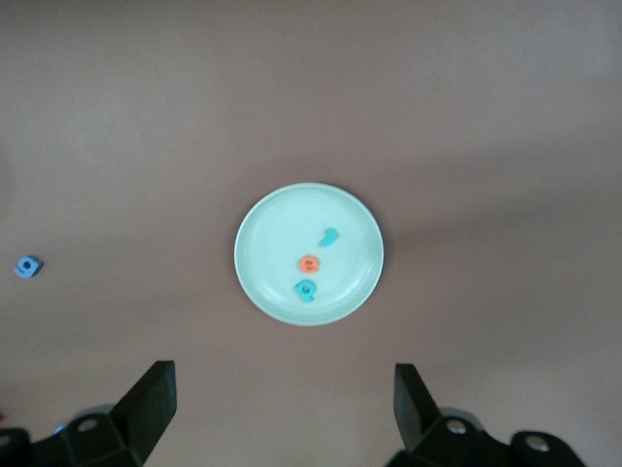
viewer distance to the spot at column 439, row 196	50.4 cm.
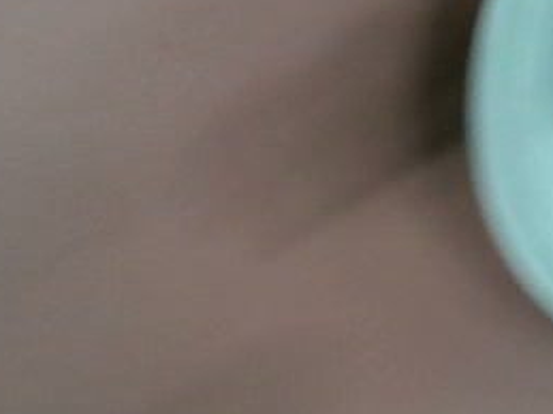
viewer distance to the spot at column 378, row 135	23.8 cm.
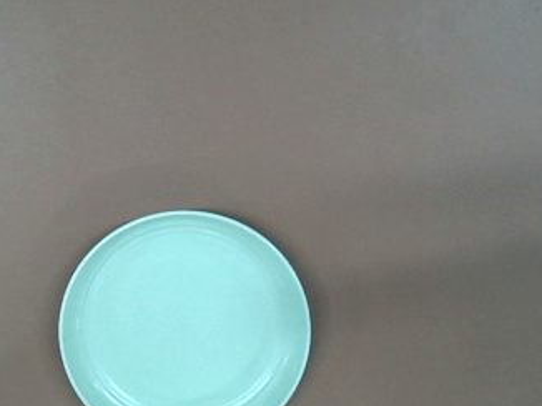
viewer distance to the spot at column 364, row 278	53.6 cm.
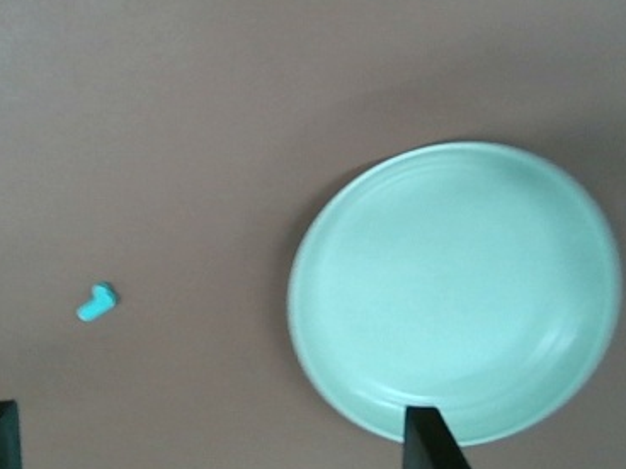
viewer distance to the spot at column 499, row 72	39.6 cm.
